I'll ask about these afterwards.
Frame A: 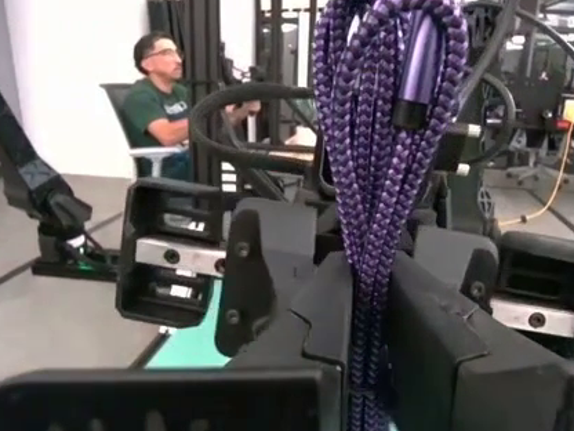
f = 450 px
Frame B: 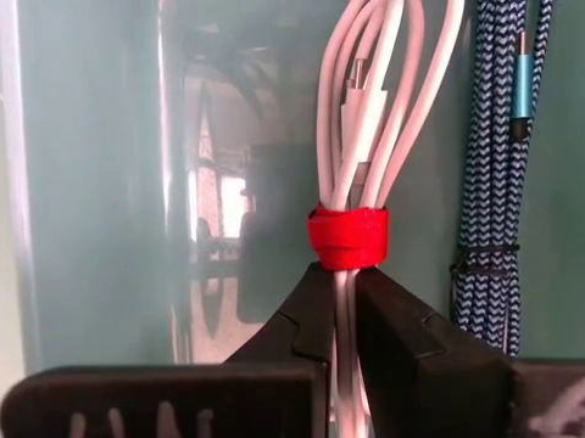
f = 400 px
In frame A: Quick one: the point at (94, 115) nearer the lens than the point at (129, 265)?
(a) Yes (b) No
b
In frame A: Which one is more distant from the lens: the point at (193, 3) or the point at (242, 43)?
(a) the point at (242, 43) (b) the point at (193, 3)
a
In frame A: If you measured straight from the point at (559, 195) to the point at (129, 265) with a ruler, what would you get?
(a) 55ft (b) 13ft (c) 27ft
b
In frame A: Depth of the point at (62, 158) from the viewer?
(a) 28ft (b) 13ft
b
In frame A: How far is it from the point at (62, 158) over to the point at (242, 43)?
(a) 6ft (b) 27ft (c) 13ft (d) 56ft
a
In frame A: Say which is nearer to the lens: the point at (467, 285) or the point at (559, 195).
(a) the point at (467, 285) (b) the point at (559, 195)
a
